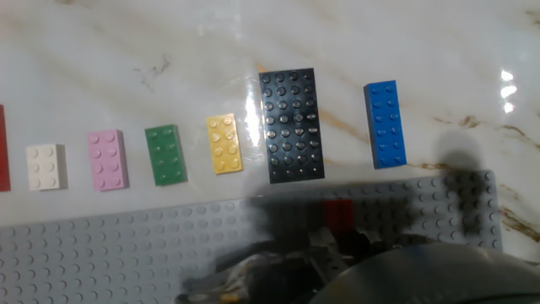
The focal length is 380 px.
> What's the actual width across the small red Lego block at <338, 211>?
0.7 inches
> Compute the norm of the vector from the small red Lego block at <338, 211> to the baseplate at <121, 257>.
4.9 inches
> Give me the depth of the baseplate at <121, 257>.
8.4 inches
